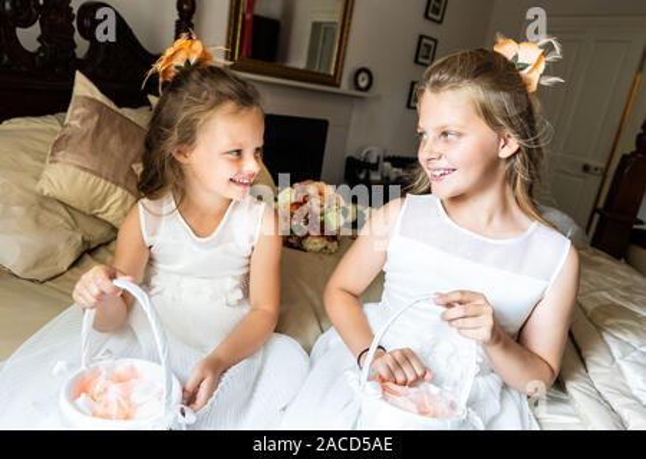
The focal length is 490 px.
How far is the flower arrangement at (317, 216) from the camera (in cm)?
171.9
